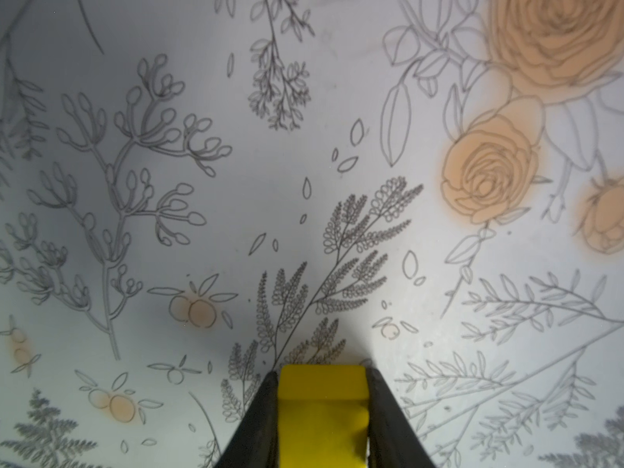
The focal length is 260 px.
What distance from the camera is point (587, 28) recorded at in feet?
0.22

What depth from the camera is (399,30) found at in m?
0.07

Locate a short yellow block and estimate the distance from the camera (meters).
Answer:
[323,405], 0.082 meters

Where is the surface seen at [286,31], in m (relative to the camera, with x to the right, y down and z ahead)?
(-0.007, -0.053, 0.074)

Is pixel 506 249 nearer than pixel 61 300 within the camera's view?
Yes

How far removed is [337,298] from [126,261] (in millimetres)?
76

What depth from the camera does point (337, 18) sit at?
0.236 ft

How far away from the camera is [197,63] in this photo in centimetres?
7.8

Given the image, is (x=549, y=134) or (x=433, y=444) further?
(x=433, y=444)

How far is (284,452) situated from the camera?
86mm

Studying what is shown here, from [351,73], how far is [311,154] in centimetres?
2.4

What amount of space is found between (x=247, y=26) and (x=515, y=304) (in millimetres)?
116

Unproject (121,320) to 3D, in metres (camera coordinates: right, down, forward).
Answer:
(-0.073, 0.031, 0.102)

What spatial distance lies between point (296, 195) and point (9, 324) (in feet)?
0.41

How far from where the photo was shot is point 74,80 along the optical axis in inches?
3.26

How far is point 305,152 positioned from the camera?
0.266 ft

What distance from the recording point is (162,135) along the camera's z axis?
84mm
